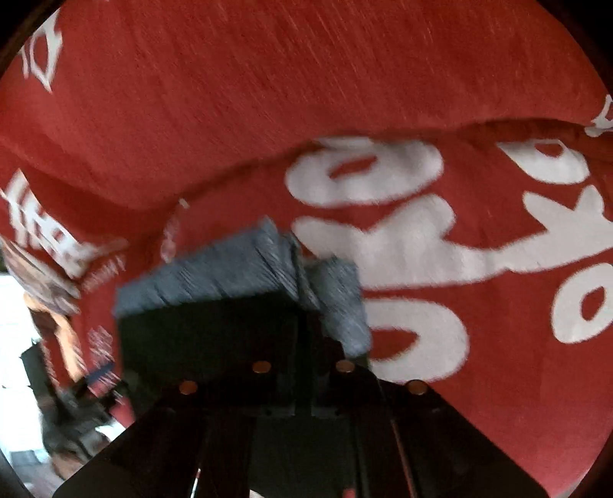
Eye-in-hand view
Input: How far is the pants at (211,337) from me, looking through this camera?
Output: 5.8 inches
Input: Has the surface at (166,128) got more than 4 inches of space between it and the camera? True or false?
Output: true
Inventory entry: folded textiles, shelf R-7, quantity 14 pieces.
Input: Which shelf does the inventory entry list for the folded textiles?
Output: Shelf R-7
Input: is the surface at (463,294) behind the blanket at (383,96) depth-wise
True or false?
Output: true
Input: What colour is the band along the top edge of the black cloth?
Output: The band is grey.
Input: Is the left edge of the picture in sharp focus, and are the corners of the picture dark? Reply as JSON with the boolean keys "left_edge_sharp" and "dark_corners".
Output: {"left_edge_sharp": false, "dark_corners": true}
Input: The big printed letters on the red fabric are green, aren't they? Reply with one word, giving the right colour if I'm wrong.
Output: White
